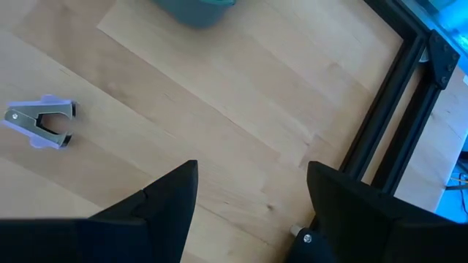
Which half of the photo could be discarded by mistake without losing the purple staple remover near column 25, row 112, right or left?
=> right
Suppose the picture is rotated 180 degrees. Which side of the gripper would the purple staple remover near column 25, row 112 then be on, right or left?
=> right
